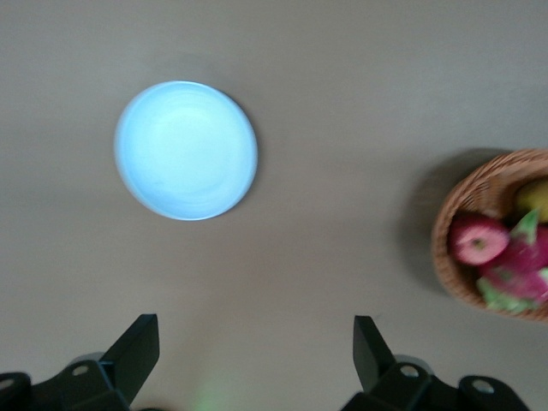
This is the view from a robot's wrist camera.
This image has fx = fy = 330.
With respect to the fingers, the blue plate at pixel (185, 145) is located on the left.
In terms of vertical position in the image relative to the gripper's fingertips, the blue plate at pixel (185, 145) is further up.
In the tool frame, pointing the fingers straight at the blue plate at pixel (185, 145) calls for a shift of 13 centimetres left and 13 centimetres up.
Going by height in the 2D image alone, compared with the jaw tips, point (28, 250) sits higher.
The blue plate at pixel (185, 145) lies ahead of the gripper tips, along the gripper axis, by 34 centimetres.
